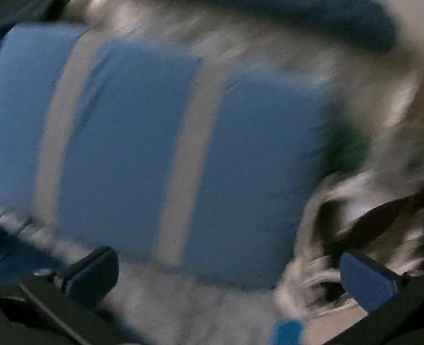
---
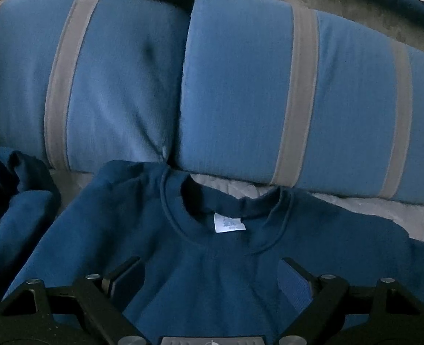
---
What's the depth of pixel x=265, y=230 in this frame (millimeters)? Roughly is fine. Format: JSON {"result_mm": 328}
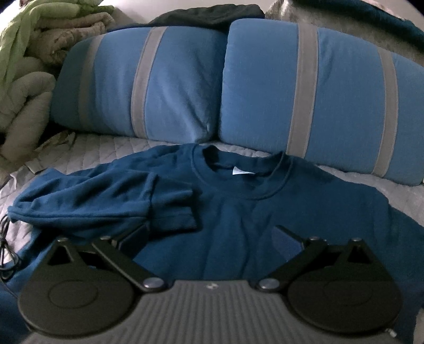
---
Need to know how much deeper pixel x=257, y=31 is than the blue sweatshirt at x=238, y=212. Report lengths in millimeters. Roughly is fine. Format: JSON {"result_mm": 66}
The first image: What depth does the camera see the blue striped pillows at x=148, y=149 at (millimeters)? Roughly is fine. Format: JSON {"result_mm": 492}
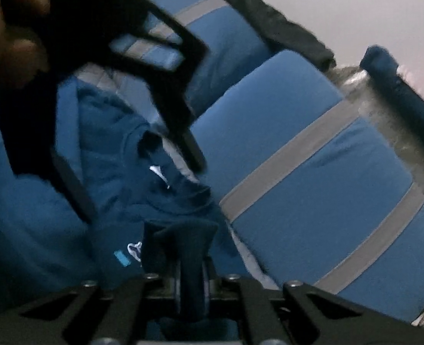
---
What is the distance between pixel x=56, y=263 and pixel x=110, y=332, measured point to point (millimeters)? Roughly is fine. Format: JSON {"result_mm": 187}
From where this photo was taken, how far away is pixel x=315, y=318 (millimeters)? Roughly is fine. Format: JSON {"result_mm": 64}
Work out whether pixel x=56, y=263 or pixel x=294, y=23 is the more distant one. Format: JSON {"result": "pixel x=294, y=23"}
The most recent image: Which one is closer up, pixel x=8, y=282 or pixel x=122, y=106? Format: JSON {"result": "pixel x=8, y=282"}
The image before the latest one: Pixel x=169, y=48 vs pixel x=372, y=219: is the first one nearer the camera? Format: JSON {"result": false}
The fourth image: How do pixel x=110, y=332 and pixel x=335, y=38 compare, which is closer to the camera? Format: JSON {"result": "pixel x=110, y=332"}
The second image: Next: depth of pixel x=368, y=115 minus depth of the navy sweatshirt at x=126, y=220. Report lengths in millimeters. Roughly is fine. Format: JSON {"result_mm": 119}
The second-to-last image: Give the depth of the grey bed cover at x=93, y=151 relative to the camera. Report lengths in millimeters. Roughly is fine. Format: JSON {"result_mm": 441}
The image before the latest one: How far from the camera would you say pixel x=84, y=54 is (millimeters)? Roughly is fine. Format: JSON {"result_mm": 415}
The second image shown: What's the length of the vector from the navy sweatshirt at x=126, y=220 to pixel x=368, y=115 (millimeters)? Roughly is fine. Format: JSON {"result_mm": 403}
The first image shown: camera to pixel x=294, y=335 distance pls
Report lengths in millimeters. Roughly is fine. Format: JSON {"result_mm": 459}
